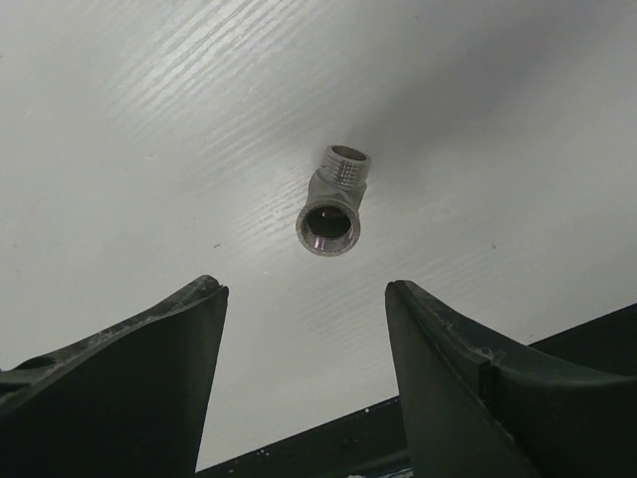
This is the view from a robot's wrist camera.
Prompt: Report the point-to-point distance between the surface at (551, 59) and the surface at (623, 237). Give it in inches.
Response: Looks like 3.9 inches.

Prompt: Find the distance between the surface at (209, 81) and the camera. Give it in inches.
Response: It's roughly 7.4 inches from the lens.

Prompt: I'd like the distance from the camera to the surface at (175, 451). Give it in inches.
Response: Around 3.9 inches.

